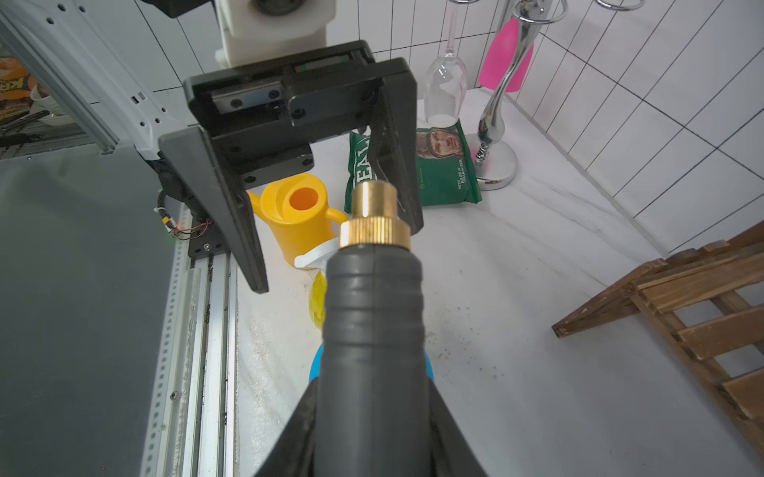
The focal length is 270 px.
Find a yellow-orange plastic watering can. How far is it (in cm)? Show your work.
Location: (293, 207)
Edges: (270, 228), (326, 190)
Apparent span = sqrt((326 - 270)^2 + (228 - 190)^2) = 68 px
Physical span: about 9.2 cm
Distance from the camera = focal length * physical span / apparent span = 270 * 9.2 / 68 = 36.5 cm
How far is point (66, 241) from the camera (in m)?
0.496
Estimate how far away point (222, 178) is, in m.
0.120
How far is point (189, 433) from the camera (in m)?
0.333
